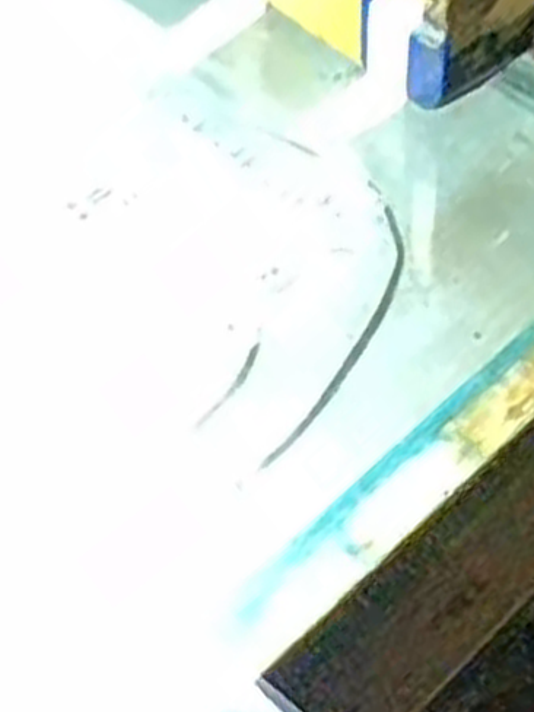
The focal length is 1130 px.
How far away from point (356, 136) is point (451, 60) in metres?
0.222

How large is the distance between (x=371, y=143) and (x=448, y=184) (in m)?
0.048

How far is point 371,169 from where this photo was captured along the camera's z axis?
0.615m

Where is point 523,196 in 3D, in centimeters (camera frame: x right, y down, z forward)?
(14.4, -8.9, 62.7)

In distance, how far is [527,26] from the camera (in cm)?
40.6

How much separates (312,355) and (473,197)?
0.133 m

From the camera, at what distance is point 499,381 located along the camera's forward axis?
0.340m

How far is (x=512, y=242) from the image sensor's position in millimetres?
603

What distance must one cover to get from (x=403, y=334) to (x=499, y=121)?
0.160 metres

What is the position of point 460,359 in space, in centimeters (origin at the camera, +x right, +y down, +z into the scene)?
(9.7, 0.2, 56.1)

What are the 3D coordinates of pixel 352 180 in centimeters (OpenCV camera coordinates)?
(4.6, -9.4, 60.7)

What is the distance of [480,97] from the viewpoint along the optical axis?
654mm

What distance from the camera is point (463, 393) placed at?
1.111ft

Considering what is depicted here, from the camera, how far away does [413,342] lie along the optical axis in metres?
0.570

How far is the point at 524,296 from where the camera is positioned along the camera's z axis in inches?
22.78

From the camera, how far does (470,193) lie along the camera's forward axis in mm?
626
